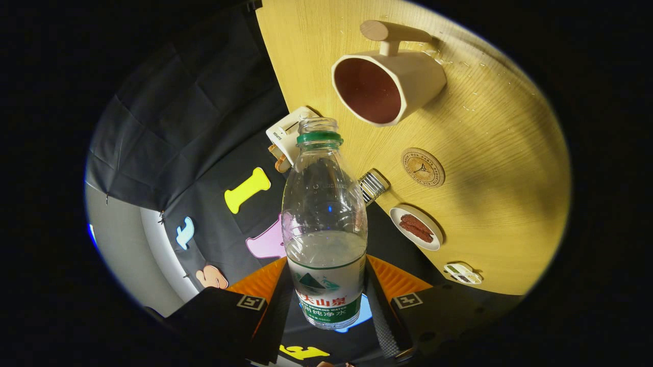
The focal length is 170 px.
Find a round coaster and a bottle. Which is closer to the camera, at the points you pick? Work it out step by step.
Round coaster: pixel (422, 167), depth ≈ 26.3 cm
Bottle: pixel (323, 205), depth ≈ 9.9 cm
Comparison: 9.9 < 26.3
Answer: bottle
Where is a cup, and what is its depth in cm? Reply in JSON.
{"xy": [406, 77], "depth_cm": 7.1}
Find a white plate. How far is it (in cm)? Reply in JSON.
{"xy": [402, 209], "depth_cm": 43.0}
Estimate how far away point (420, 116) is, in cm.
18.6
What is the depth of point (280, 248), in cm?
68.7
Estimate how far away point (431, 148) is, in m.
0.213
